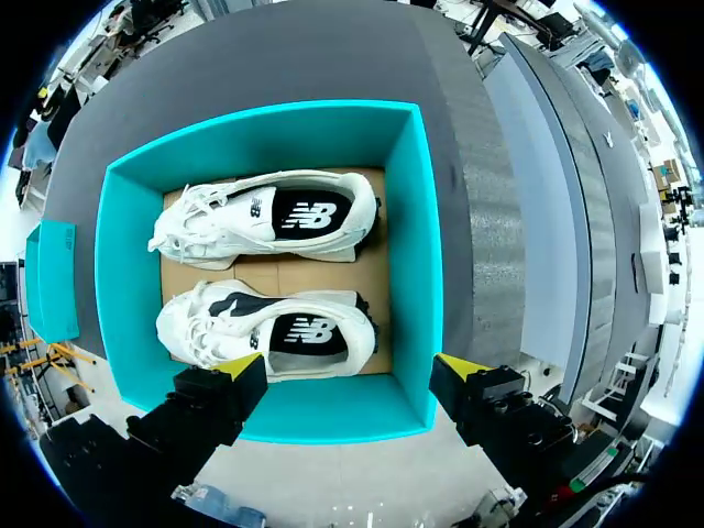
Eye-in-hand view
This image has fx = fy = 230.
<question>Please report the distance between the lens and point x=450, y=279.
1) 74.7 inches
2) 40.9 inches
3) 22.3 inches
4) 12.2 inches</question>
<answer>4</answer>
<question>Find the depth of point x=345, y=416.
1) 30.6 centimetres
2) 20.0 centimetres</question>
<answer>2</answer>
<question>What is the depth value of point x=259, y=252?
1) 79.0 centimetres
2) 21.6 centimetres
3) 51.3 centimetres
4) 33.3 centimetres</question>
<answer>2</answer>
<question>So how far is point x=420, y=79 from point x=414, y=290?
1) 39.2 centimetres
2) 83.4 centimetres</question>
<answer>1</answer>
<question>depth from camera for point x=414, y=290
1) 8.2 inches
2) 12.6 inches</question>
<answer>1</answer>
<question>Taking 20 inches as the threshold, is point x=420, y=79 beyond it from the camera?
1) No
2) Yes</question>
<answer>1</answer>
